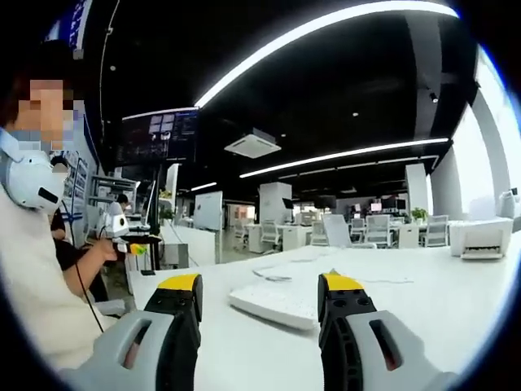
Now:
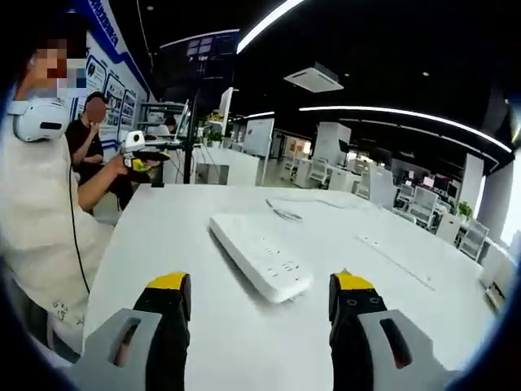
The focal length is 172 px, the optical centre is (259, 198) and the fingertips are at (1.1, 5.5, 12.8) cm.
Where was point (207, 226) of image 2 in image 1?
[228, 303]
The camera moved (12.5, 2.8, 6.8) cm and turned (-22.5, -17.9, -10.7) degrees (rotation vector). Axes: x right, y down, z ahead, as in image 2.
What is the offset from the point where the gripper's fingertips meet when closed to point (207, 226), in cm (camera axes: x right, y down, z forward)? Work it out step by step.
In image 1: (228, 303)
Lens distortion: too large to triangulate
Estimated depth ≈ 35.1 cm
Right of the camera ≈ -11.0 cm
Down from the camera ≈ 5.9 cm
From the fingertips = (right, down, depth) − fingertips = (-11.0, 5.9, 35.1) − (1.1, 5.5, 12.8) = (-12.1, 0.4, 22.3) cm
Between the fingers? no
